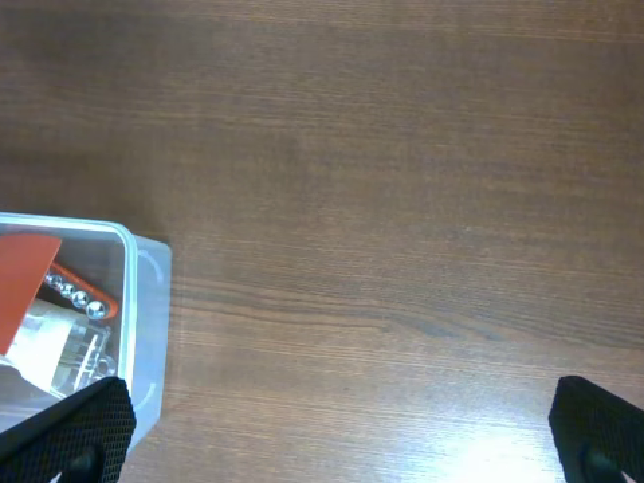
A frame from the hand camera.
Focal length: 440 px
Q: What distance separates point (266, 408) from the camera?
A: In camera coordinates, point (266, 408) has a depth of 0.390 metres.
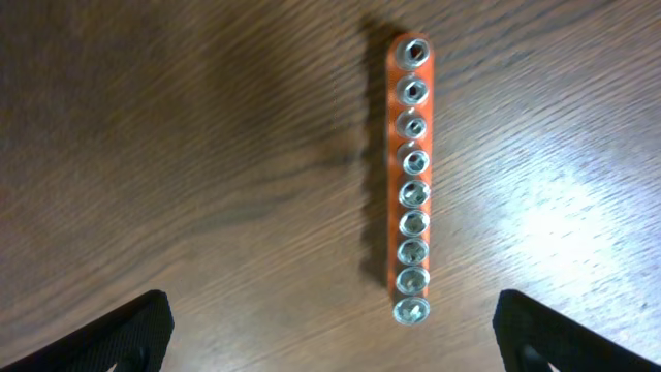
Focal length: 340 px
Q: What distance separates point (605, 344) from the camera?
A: In camera coordinates, point (605, 344) has a depth of 0.063 metres.
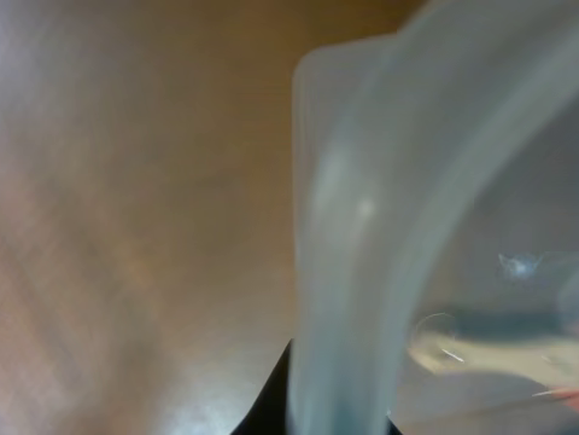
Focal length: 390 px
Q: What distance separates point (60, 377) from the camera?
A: In camera coordinates, point (60, 377) has a depth of 0.241 metres.
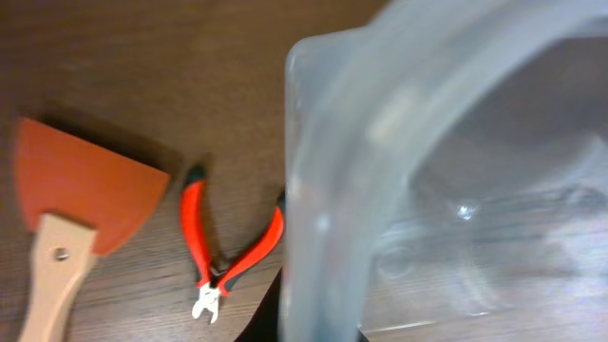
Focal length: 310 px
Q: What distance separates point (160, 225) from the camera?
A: In camera coordinates, point (160, 225) has a depth of 0.221 metres.
